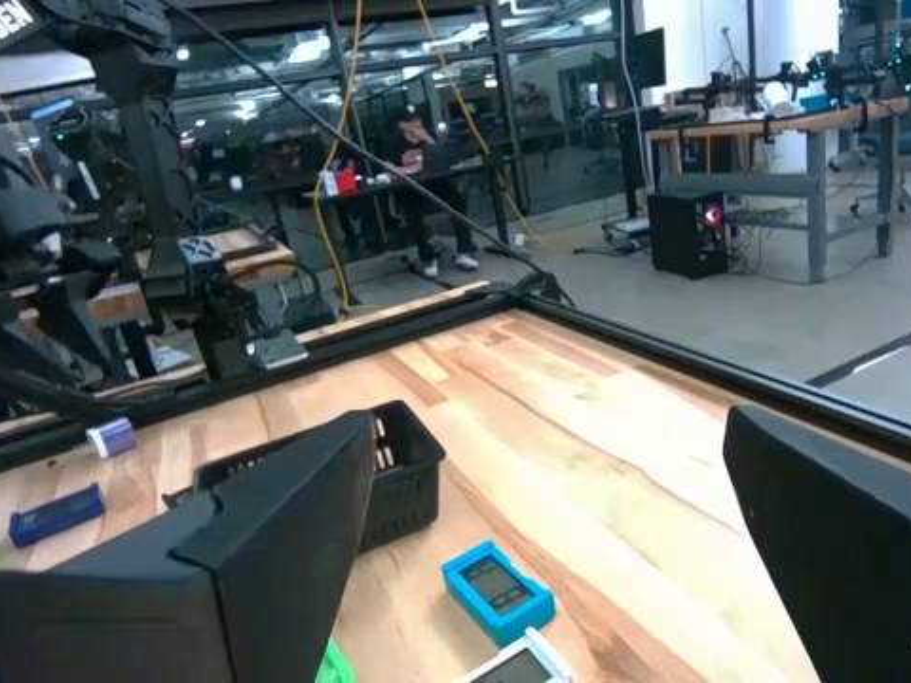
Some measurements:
sideways and up-down TCP shift to the blue clock @ (x=507, y=604) = Left by 0.011 m, down by 0.187 m
fingers to the blue clock @ (x=507, y=604) forward along the tool axis = 0.157 m
